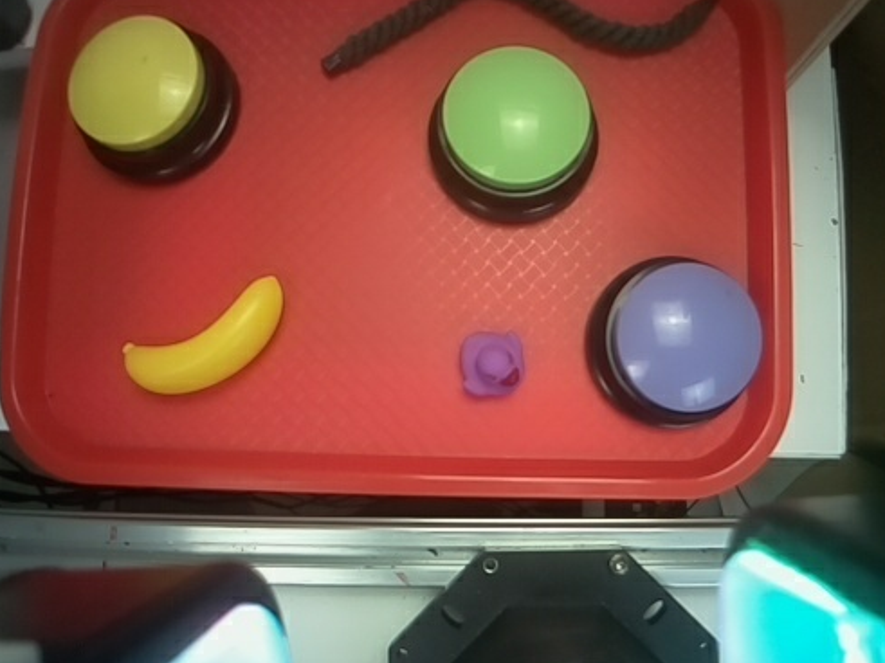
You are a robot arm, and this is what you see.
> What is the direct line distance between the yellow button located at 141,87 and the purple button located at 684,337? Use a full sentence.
Taking depth into account, the yellow button located at 141,87 and the purple button located at 684,337 are 288 mm apart.
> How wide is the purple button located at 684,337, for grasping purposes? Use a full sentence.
The breadth of the purple button located at 684,337 is about 76 mm.
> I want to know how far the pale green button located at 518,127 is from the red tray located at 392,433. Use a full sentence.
The distance separating the pale green button located at 518,127 and the red tray located at 392,433 is roughly 162 mm.
